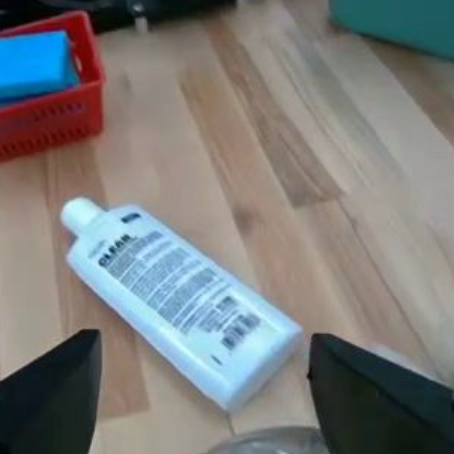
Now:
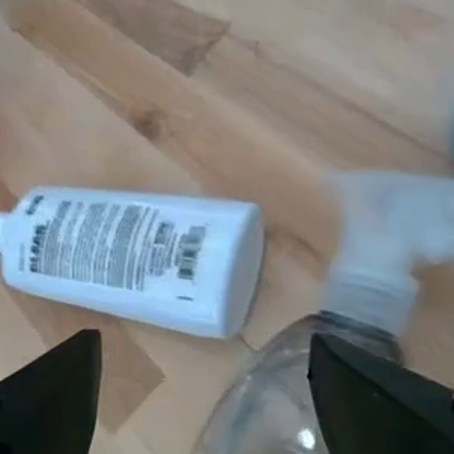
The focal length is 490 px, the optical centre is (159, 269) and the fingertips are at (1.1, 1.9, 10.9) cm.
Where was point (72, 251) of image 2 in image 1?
[144, 271]
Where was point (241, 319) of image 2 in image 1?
[241, 403]
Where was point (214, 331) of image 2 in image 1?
[220, 399]
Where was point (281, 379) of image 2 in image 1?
out of view
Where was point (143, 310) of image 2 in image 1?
[174, 349]
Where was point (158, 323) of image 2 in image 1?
[178, 367]
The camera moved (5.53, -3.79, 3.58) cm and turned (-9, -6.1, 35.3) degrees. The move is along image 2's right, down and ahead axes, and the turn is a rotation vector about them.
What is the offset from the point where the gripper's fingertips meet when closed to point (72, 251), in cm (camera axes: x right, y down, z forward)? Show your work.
Same point in image 1: (144, 271)
Lens distortion: small
With the camera's turn undone = (144, 271) rotated by (9, 6.1, -35.3) degrees = (174, 191)
Shift in x = 174 - 72 = 102 px
Pixels from centre = 174 - 159 = 15 px
Depth = (focal length * move right - pixels from centre * move ahead) / shift = (490 * 5.53 - 15 * 3.58) / 102 = (2709.7 - 53.7) / 102 = 2656 / 102 = 26.0 cm
Right of the camera = (x - centre x) * depth / focal length = (72 - 159) * 26.0 / 490 = -4.6 cm
Down from the camera = (y - centre y) * depth / focal length = (251 - 269) * 26.0 / 490 = -1.0 cm
Offset = (right, down, depth) - fingertips = (-4.6, -1.0, 26.0) - (1.1, 1.9, 10.9) = (-5.7, -2.9, 15.1) cm
Would closing now pinch that exact spot? no
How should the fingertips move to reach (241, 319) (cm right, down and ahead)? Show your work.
Same point in image 1: (241, 403)
Lens distortion: small
With the camera's turn undone = (241, 403) rotated by (9, 6.1, -35.3) degrees = (331, 243)
Shift in x = 331 - 241 = 90 px
Pixels from centre = 331 - 159 = 172 px
Depth = (focal length * move right - pixels from centre * move ahead) / shift = (490 * 5.53 - 172 * 3.58) / 90 = (2709.7 - 615.76) / 90 = 2093.94 / 90 = 23.3 cm
Right of the camera = (x - centre x) * depth / focal length = (241 - 159) * 23.3 / 490 = 3.9 cm
Down from the camera = (y - centre y) * depth / focal length = (319 - 269) * 23.3 / 490 = 2.4 cm
Offset = (right, down, depth) - fingertips = (3.9, 2.4, 23.3) - (1.1, 1.9, 10.9) = (2.8, 0.5, 12.4) cm
Would closing now pinch that exact spot? no
